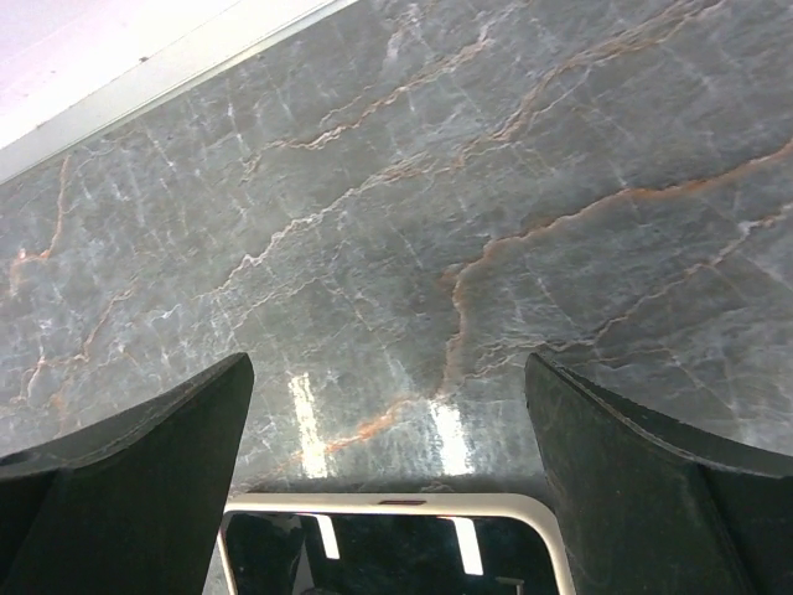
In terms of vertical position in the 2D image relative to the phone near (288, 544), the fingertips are further up.
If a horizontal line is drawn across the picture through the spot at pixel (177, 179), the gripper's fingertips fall below it.
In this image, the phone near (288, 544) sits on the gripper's left.
